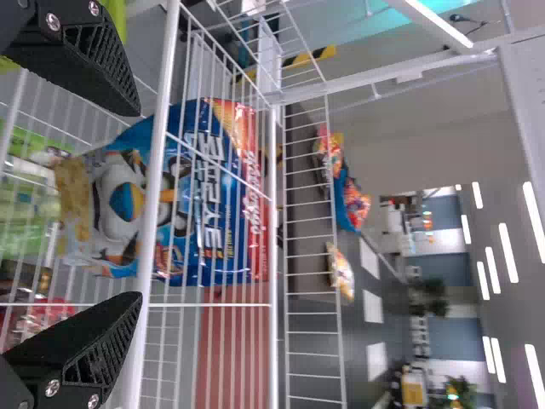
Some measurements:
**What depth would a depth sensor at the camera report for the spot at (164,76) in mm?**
About 332 mm.

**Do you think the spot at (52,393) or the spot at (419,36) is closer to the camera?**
The spot at (52,393).

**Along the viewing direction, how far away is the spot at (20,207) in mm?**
About 661 mm.

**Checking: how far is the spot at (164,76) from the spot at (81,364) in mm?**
About 302 mm.

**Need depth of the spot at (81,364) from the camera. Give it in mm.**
About 89 mm.

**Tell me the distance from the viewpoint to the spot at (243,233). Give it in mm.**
About 489 mm.

